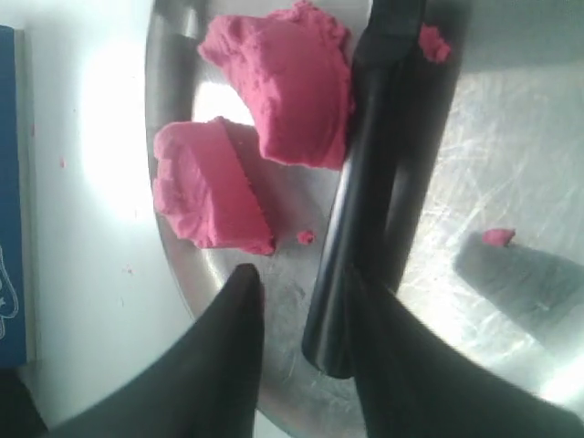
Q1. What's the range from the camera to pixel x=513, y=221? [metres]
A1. 0.127m

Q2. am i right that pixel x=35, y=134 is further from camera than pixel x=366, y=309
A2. yep

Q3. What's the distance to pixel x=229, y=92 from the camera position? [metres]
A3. 0.225m

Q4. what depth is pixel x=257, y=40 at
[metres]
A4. 0.158m

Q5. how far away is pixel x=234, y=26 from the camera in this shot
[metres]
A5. 0.164m

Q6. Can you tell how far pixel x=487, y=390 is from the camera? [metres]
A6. 0.065m

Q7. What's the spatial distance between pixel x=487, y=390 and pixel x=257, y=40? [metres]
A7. 0.131m

